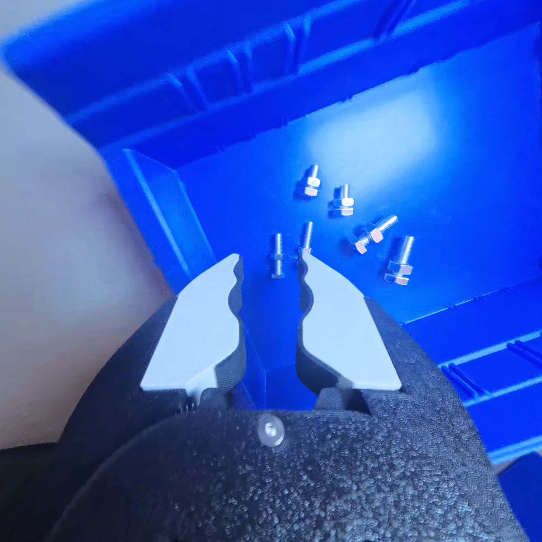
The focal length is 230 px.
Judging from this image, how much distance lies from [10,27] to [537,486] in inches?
25.19

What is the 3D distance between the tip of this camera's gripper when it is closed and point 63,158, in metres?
0.16

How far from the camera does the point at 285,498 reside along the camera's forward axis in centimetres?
4.1

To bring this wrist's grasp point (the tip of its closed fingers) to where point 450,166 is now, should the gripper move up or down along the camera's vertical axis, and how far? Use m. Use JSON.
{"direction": "up", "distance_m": 0.070}

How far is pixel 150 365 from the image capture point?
6.7 cm

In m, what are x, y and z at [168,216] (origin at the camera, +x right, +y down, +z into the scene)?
(-0.059, -0.032, 0.131)

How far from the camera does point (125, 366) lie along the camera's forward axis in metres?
0.07

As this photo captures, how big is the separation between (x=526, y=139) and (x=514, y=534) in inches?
9.52

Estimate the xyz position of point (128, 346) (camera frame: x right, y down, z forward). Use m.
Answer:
(-0.046, 0.024, 0.073)

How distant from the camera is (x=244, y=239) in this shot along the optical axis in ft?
0.58

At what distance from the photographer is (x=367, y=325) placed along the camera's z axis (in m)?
0.08

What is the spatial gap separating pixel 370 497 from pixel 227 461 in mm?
27

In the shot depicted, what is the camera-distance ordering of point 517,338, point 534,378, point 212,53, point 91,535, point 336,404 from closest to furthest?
point 91,535 < point 336,404 < point 212,53 < point 534,378 < point 517,338

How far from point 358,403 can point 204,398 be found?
0.04 meters

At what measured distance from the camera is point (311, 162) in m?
0.17

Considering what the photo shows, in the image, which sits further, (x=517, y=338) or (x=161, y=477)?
(x=517, y=338)

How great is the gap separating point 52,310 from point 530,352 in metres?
0.35

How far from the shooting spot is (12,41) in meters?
0.06

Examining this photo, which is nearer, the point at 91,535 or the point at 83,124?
the point at 91,535

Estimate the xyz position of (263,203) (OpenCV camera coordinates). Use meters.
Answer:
(-0.006, -0.051, 0.171)

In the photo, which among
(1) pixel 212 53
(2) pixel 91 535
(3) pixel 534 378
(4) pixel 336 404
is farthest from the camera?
(3) pixel 534 378

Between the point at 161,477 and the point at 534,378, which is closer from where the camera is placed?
the point at 161,477

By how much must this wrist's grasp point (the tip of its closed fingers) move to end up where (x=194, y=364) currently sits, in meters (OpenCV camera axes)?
(-0.022, 0.036, -0.077)

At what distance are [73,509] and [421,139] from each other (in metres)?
0.23

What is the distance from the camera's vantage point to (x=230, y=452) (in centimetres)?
4.6

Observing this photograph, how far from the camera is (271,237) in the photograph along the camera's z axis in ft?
0.58

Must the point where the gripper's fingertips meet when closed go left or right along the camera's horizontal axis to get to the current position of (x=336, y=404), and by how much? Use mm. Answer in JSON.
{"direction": "right", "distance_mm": 17}
